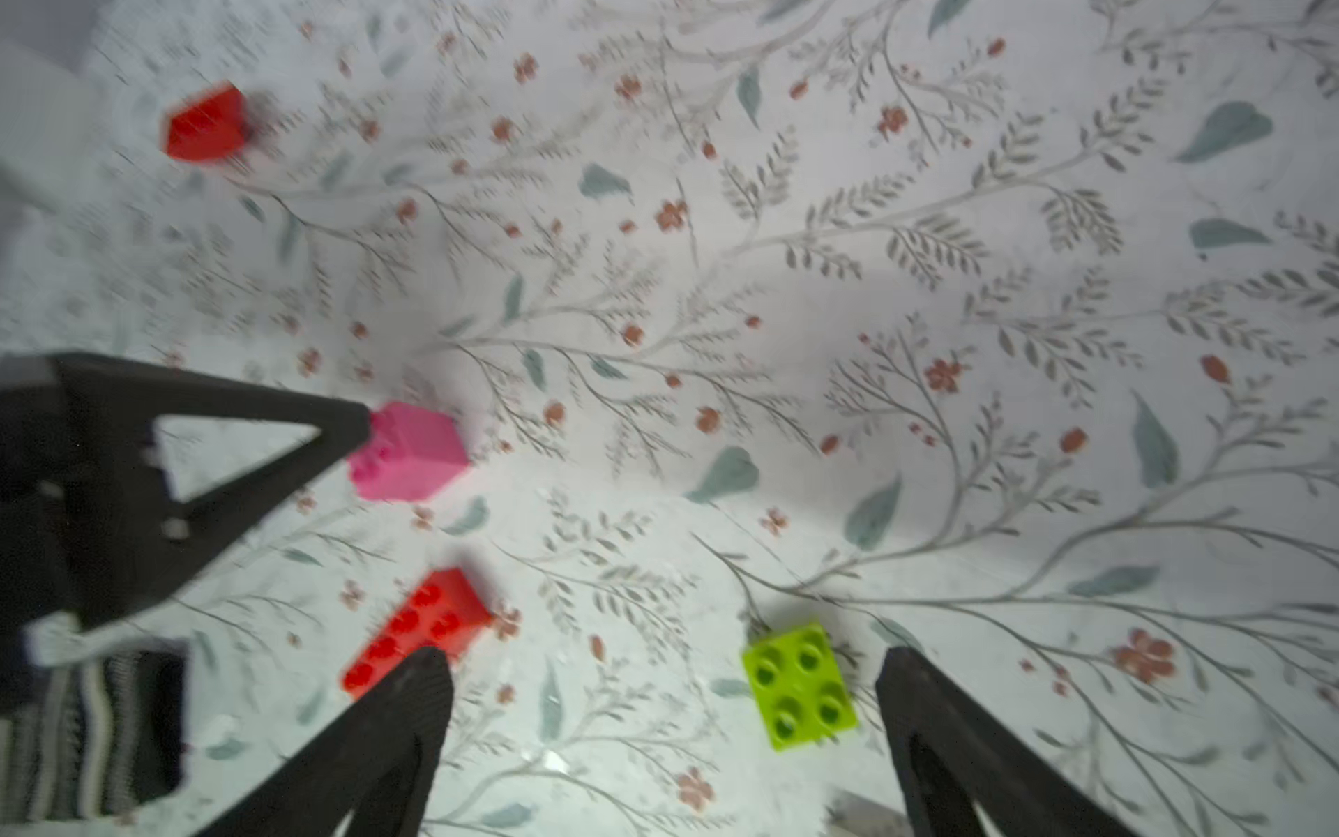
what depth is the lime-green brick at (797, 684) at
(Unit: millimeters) I'd say 165 mm.
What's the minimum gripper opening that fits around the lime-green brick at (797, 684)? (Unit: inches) 1.2 in, roughly.
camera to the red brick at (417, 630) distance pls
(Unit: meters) 0.214 m or so.
